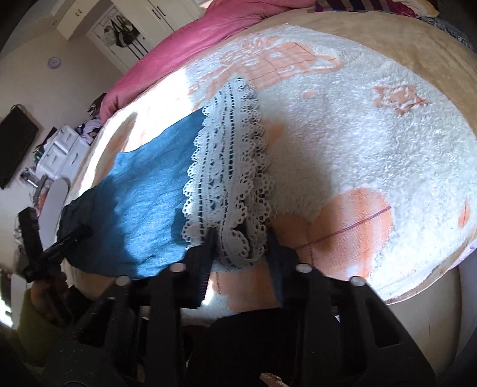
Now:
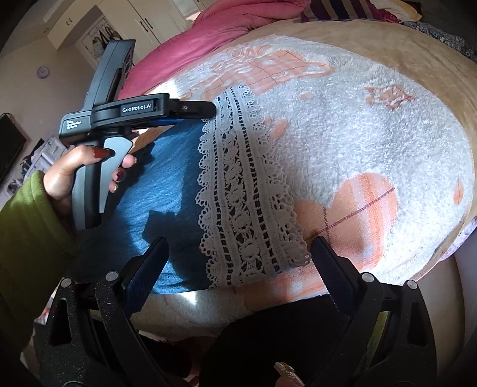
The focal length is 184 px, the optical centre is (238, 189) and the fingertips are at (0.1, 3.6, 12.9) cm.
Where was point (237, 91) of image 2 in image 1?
[233, 85]
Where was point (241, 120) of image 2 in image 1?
[232, 115]
